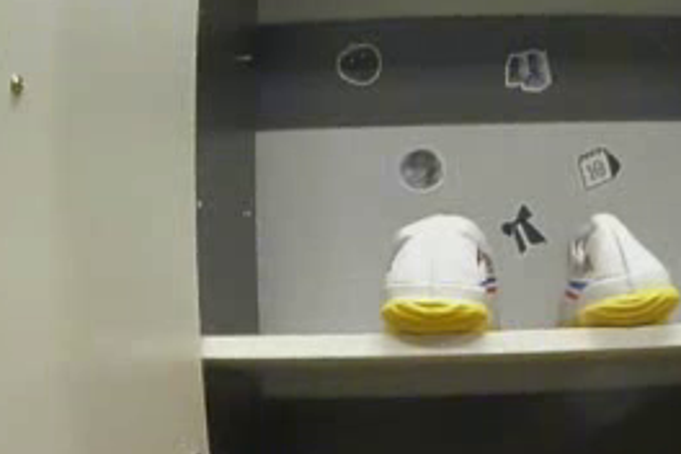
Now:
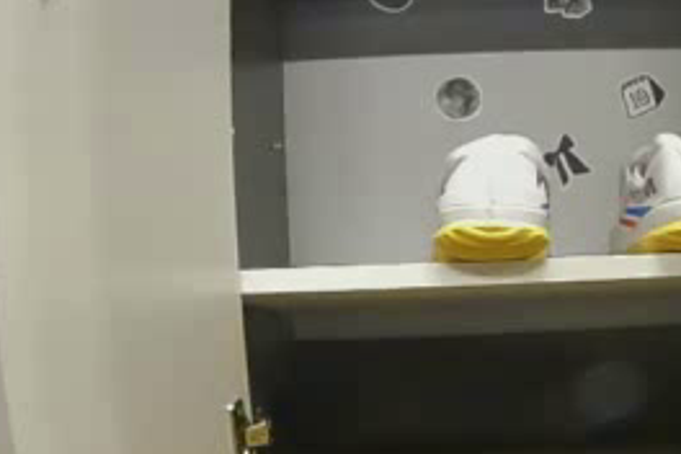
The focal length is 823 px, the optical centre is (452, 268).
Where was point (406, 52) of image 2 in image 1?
[372, 124]
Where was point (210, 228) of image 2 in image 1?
[171, 296]
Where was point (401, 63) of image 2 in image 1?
[367, 134]
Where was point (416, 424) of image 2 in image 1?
out of view
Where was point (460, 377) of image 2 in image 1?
[418, 434]
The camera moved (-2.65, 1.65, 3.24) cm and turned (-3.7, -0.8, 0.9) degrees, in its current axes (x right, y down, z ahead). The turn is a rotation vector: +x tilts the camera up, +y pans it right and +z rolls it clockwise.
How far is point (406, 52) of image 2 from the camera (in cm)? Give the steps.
In image 1: (372, 124)
Lens distortion: too large to triangulate
Depth by eye ≈ 70.0 cm
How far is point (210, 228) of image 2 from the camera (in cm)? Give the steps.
In image 1: (171, 296)
Lens distortion: too large to triangulate
Depth by eye ≈ 44.0 cm
